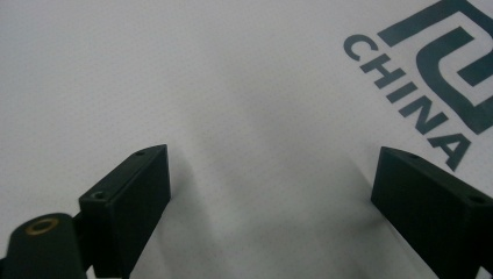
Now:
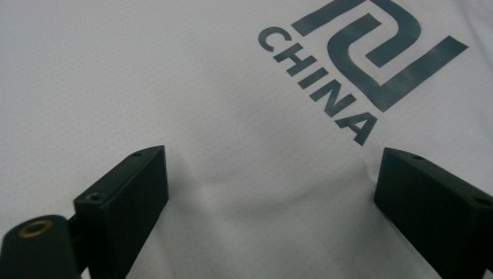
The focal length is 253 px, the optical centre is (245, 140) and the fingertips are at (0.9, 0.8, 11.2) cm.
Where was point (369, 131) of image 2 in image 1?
[461, 155]
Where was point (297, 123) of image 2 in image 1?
[387, 139]
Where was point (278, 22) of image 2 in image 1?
[364, 30]
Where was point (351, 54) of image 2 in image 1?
[442, 69]
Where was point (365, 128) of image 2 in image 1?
[458, 151]
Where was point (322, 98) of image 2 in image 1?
[412, 114]
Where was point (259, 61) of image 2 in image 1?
[345, 69]
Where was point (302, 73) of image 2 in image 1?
[391, 87]
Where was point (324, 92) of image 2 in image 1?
[414, 108]
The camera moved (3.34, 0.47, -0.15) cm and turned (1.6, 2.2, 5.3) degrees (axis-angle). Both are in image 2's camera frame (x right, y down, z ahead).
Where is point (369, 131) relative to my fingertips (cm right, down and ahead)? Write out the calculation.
In image 1: (461, 155)
Lens distortion: small
With the camera's turn undone = (461, 155) rotated by (-1.6, -2.2, -5.3) degrees = (446, 143)
Parallax in x = 446 - 369 = 77 px
Pixels from centre = 446 - 245 = 201 px
Depth = (focal length * move right - pixels from centre * move ahead) / parallax = (253 * 3.34 - 201 * (-0.15)) / 77 = (845.02 - (-30.15)) / 77 = 875.17 / 77 = 11.4 cm
Right of the camera = (x - centre x) * depth / focal length = (369 - 245) * 11.4 / 253 = 5.6 cm
Down from the camera = (y - centre y) * depth / focal length = (131 - 140) * 11.4 / 253 = -0.4 cm
From the fingertips = (right, down, depth) - fingertips = (5.6, -0.4, 11.4) - (0.9, 0.8, 11.2) = (4.7, -1.2, 0.2) cm
Between the fingers? maybe
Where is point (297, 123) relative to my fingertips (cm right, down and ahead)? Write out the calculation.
In image 1: (387, 139)
Lens distortion: small
With the camera's turn undone = (387, 139) rotated by (-1.6, -2.2, -5.3) degrees = (374, 134)
Parallax in x = 374 - 297 = 77 px
Pixels from centre = 374 - 245 = 129 px
Depth = (focal length * move right - pixels from centre * move ahead) / parallax = (253 * 3.34 - 129 * (-0.15)) / 77 = (845.02 - (-19.35)) / 77 = 864.37 / 77 = 11.2 cm
Right of the camera = (x - centre x) * depth / focal length = (297 - 245) * 11.2 / 253 = 2.3 cm
Down from the camera = (y - centre y) * depth / focal length = (123 - 140) * 11.2 / 253 = -0.8 cm
From the fingertips = (right, down, depth) - fingertips = (2.3, -0.8, 11.2) - (0.9, 0.8, 11.2) = (1.4, -1.6, 0.0) cm
Between the fingers? maybe
